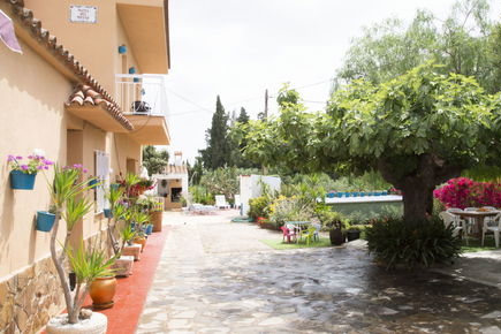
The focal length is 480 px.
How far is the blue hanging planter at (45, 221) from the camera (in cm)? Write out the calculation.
Opposite edges: (45, 210), (45, 232)
True span: about 25.6 cm
Span in pixels = 232 - 210 = 22 px
Distance from the camera = focal length * true span / span in pixels = 480 * 25.6 / 22 = 558.5 cm
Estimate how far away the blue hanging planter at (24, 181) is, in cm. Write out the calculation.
Opposite edges: (9, 179), (35, 179)
True span: about 26.5 cm
Span in pixels = 35 - 9 = 26 px
Distance from the camera = focal length * true span / span in pixels = 480 * 26.5 / 26 = 489.2 cm
